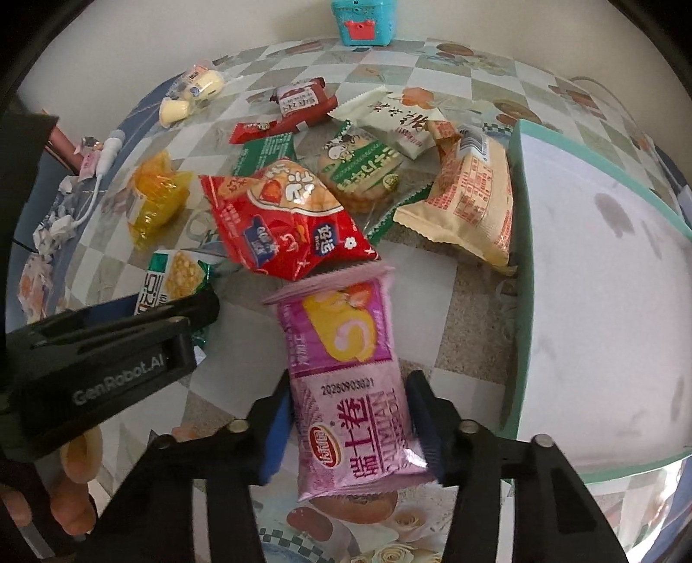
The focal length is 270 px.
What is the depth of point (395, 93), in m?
0.165
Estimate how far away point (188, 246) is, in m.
0.170
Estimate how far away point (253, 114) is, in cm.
21.0
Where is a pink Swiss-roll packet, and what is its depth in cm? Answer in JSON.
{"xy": [359, 446], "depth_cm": 8.8}
